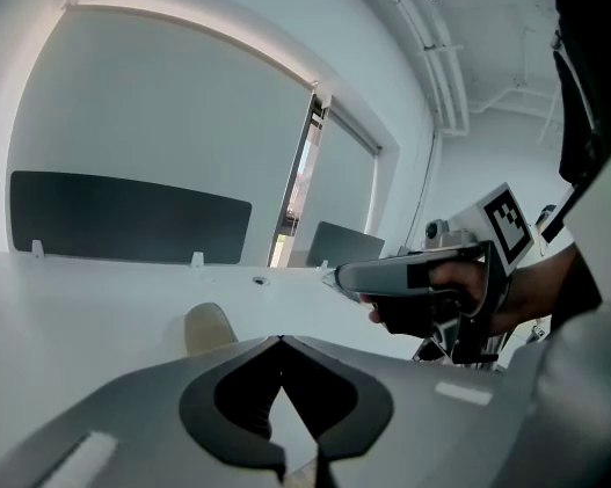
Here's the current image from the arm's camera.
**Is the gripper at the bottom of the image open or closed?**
It appears closed, with its tips together.

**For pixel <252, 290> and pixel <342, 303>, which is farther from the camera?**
pixel <342, 303>

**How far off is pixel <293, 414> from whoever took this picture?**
7.8 in

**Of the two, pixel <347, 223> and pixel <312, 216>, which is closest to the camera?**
pixel <312, 216>

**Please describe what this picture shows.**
A wide-angle view from a gripper shows a white table with a beige rounded object on it, grey desk dividers before windows with lowered blinds, and a person's hand holding another gripper-like device bearing a black-and-white square marker.

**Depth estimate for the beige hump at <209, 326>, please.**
9.0 in

